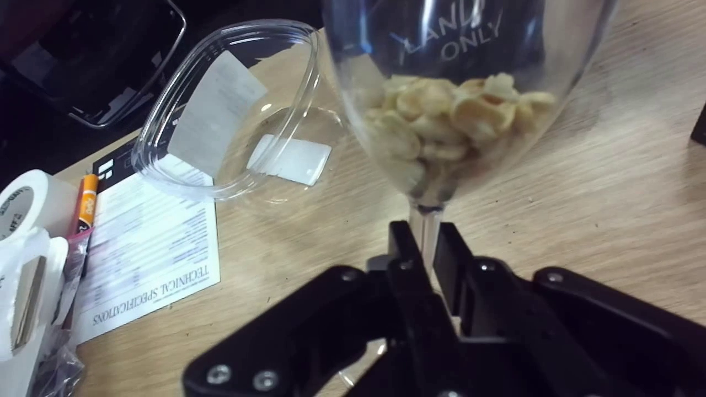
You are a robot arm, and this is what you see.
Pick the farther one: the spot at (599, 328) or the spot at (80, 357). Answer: the spot at (80, 357)
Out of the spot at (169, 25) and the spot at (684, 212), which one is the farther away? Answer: the spot at (169, 25)
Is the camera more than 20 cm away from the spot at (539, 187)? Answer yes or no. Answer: yes
